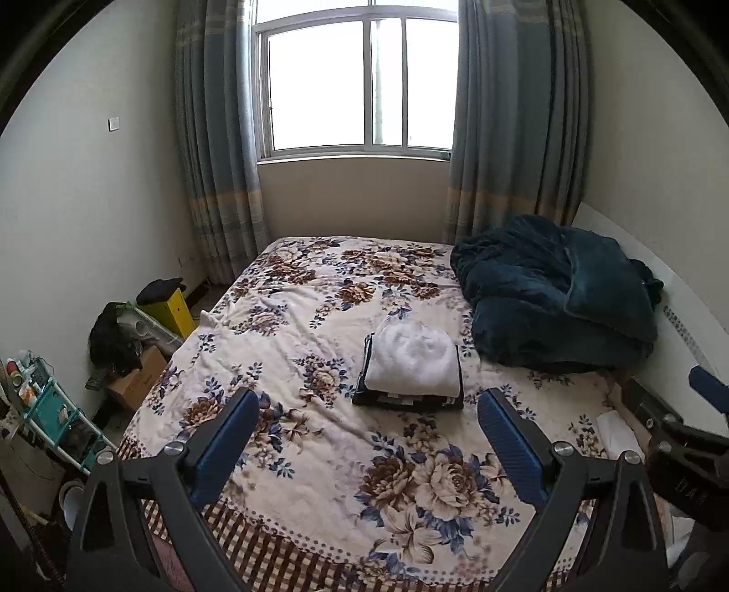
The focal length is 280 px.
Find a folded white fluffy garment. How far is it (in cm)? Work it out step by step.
Pixel: (413, 360)
Edges: (371, 352), (458, 366)
Size in the image = √((458 − 371)² + (366 − 352)²) = 88 px
True size ≈ 26.3 cm
Distance = focal length × true size ÷ size in the image = 280 × 26.3 ÷ 88 = 83.7 cm
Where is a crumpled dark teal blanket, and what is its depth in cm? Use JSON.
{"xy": [556, 292], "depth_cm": 77.3}
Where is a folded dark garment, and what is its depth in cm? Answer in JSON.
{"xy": [408, 401], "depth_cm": 72.2}
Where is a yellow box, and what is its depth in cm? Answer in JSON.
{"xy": [171, 308], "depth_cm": 145.9}
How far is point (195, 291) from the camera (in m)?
2.110
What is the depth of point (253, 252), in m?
2.004
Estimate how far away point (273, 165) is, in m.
1.742
